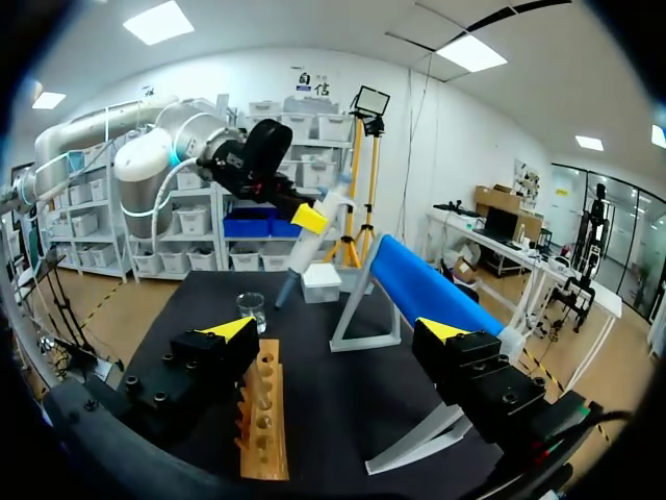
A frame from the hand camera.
Please report the distance between the lens and point (431,133). Answer in meters. No need to be exact.
The camera is 2.4 m from point (431,133).

In this photo, does point (214,145) lie less than 0.6 m from the point the shot was taken from? True or false?
true

So how far away from us is point (504,273) in this picture? Answer in meters. No need to be exact.
About 2.5 m.

If I'm looking through this camera, how far away is point (400,201)? Answer in meters. No need to be exact.
Estimated at 2.6 m.

farther from camera: point (457,119) than point (481,209)? True or false?
false

what is distance of point (483,198) to the camera
Answer in meters. No need to be exact.
2.6 m or so.

Tell me how far it is between point (214,145) and point (431,133). Answer in meters. No need to be exact.
Roughly 2.9 m in a straight line.

